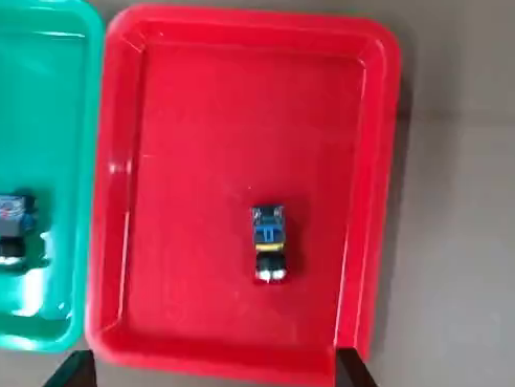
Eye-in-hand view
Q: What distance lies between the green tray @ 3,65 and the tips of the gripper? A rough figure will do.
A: Close to 39 centimetres.
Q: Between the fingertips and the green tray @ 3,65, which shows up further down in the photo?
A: In the photo, the fingertips appear further down.
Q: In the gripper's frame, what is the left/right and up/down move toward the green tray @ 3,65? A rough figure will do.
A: It's 23 centimetres left and 17 centimetres up.
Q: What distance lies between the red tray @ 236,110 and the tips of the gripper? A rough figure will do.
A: Close to 28 centimetres.
